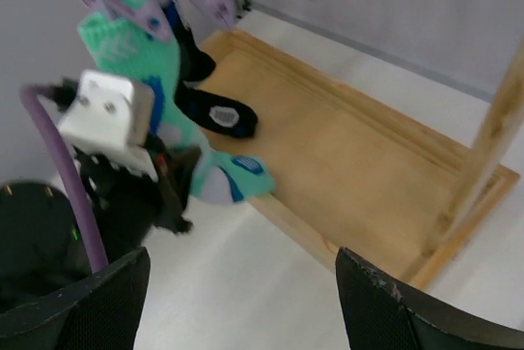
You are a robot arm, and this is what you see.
Should the TCP slide left or right to align with the mint-green sock?
A: right
B: left
B
how far till the fingertips are even with the mint-green sock
A: 3.8 in
B: 7.2 in
C: 2.0 in
D: 1.1 in
B
